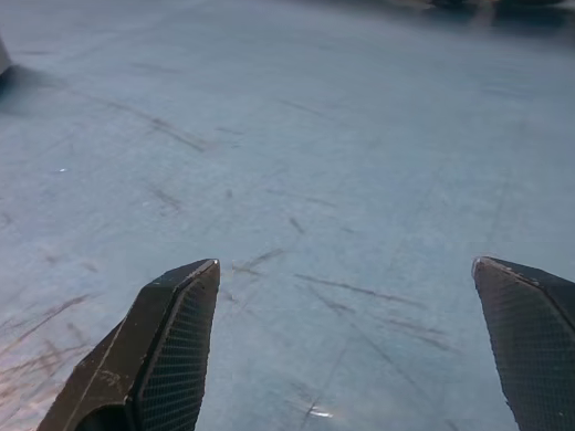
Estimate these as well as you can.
Tell me how far into the scene the surface at column 190, row 340 sits, measured from the camera. [cm] Answer: The camera is 8.1 centimeters from the surface at column 190, row 340.
Which of the surface at column 16, row 385 and the surface at column 213, row 60 is at the front, depth-wise? Answer: It looks like the surface at column 16, row 385 is nearer.
I'm checking: the surface at column 380, row 365 further than 5.4 centimeters from the camera? (yes/no) Answer: yes
